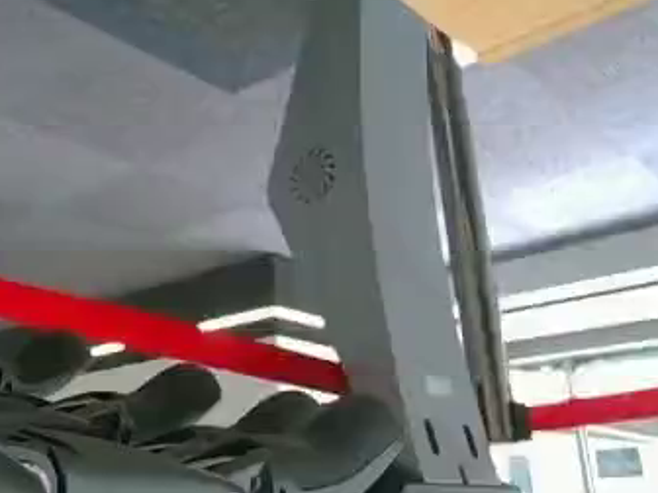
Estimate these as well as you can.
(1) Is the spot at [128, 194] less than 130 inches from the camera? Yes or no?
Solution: yes
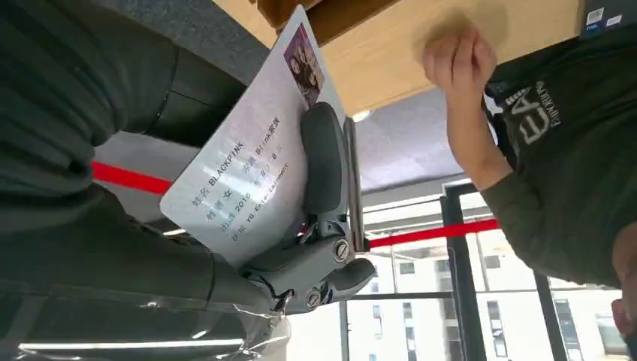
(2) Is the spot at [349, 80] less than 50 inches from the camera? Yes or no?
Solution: yes
